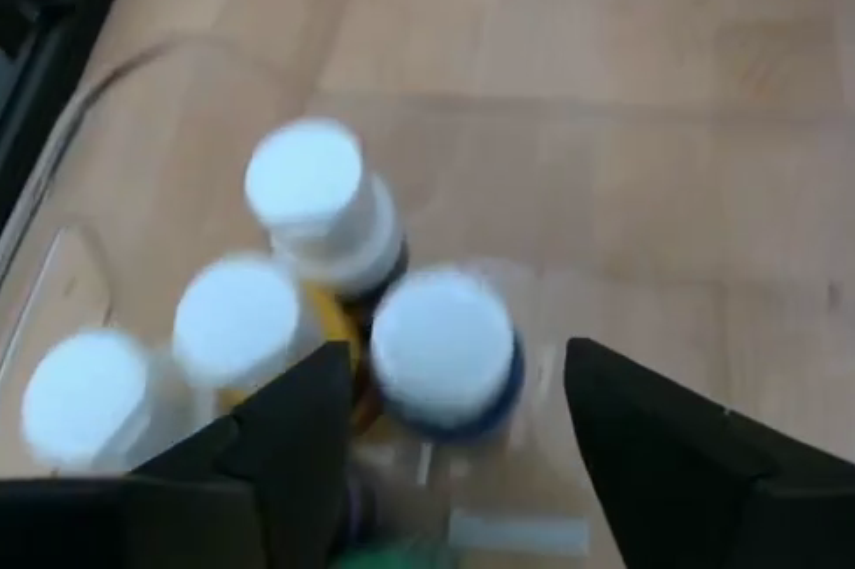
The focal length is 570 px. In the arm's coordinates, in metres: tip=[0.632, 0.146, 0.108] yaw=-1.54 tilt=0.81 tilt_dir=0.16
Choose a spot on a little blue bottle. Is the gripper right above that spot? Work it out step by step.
Little blue bottle: pixel (444, 351)
Going straight down, the gripper lands at: (455, 359)
Gap right in the image ≈ -0.001 m
Gap up in the image ≈ -0.001 m
Image right, in the arm's axes = (cos(yaw), sin(yaw)) = (cos(-1.54), sin(-1.54)) = (0.031, -1.000)
Image up, in the arm's axes = (-sin(yaw), cos(yaw)) = (1.000, 0.031)
Move = gap right × image right + gap up × image up = -0.001 × (0.031, -1.000) + (-0.001) × (1.000, 0.031) = (-0.001, 0.001) m
New position = tip + move = (0.632, 0.146) + (-0.001, 0.001) = (0.631, 0.147) m
Length of the move = √((-0.001)² + 0.001²) = 0.001 m
Lined up (within 0.02 m)? 0.001 < 0.02, so yes
